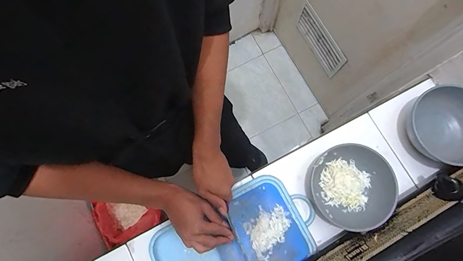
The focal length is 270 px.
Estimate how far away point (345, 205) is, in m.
0.500
